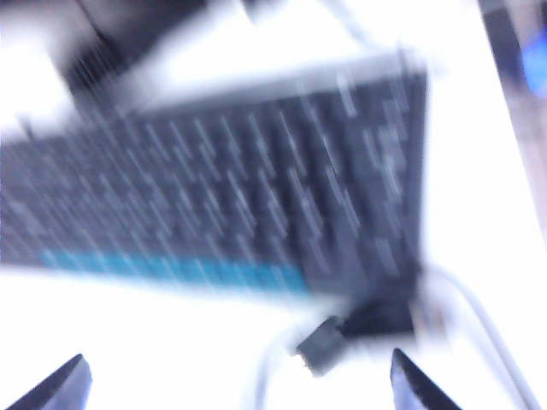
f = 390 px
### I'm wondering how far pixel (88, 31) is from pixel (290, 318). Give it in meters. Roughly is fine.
About 0.34 m.

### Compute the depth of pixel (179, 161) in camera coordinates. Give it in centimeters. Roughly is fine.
About 25 cm.

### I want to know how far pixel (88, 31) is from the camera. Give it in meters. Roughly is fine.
About 0.37 m.

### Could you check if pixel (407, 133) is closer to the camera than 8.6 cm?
No.

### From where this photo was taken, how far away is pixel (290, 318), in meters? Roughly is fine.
About 0.20 m.

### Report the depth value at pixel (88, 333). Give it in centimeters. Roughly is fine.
About 24 cm.

